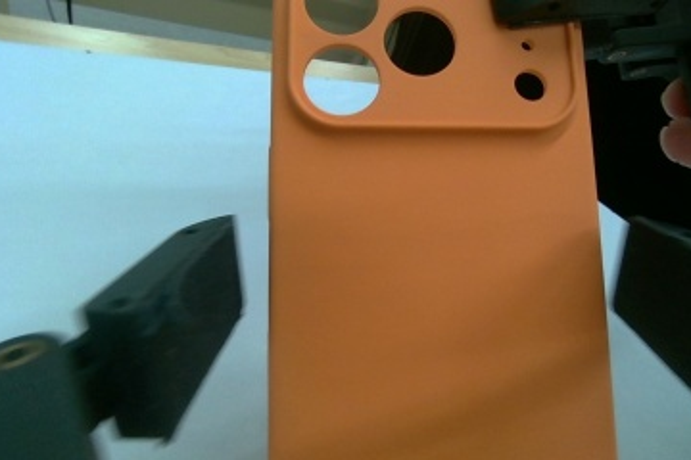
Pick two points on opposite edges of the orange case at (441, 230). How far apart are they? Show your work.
True size ≈ 6.4 cm
Edge pixels: (271, 230), (597, 230)
Size in pixels = 597 - 271 = 326 px
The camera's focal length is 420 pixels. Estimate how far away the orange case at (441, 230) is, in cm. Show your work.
Distance = focal length × true size / size in pixels = 420 × 6.4 / 326 = 8.2 cm
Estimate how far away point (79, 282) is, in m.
0.158
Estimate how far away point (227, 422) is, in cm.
14.0
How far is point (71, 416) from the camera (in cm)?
6.2
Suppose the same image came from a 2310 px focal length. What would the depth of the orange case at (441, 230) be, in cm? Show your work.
Distance = focal length × true size / size in pixels = 2310 × 6.4 / 326 = 45.3 cm
